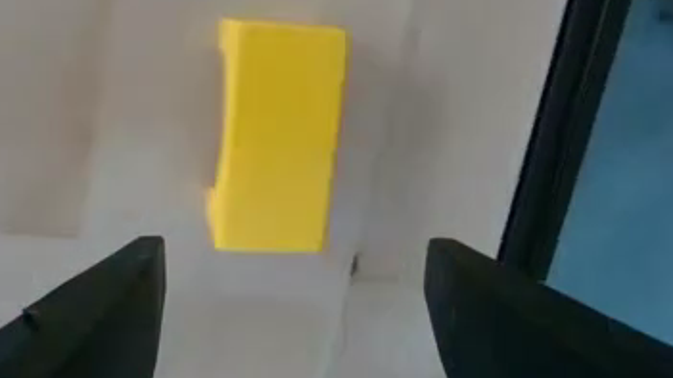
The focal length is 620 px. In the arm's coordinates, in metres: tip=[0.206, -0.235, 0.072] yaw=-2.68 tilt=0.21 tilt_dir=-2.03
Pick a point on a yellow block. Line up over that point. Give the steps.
Yellow block: pixel (278, 137)
Where the gripper would land: (248, 181)
Error right in the image ≈ 0.008 m
Error up in the image ≈ 0.013 m
Image right, in the arm's axes = (cos(yaw), sin(yaw)) = (cos(-2.68), sin(-2.68)) = (-0.895, -0.445)
Image up, in the arm's axes = (-sin(yaw), cos(yaw)) = (0.445, -0.895)
Move = error right × image right + error up × image up = 0.008 × (-0.895, -0.445) + 0.013 × (0.445, -0.895) = (-0.001, -0.015) m
Goal = tip + move = (0.206, -0.235) + (-0.001, -0.015) = (0.205, -0.250) m
Length of the move = √((-0.001)² + (-0.015)²) = 0.015 m
Lined up before the move (within 0.02 m)? 0.015 < 0.02, so yes
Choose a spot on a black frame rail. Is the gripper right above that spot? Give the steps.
Black frame rail: pixel (591, 98)
Where the gripper would land: (248, 181)
Error right in the image ≈ 0.124 m
Error up in the image ≈ 0.016 m
Image right, in the arm's axes = (cos(yaw), sin(yaw)) = (cos(-2.68), sin(-2.68)) = (-0.895, -0.445)
Image up, in the arm's axes = (-sin(yaw), cos(yaw)) = (0.445, -0.895)
Move = error right × image right + error up × image up = 0.124 × (-0.895, -0.445) + 0.016 × (0.445, -0.895) = (-0.104, -0.070) m
Goal = tip + move = (0.206, -0.235) + (-0.104, -0.070) = (0.102, -0.305) m
Length of the move = √((-0.104)² + (-0.070)²) = 0.125 m
Lined up (within 0.02 m)? 0.125 ≥ 0.02, so no
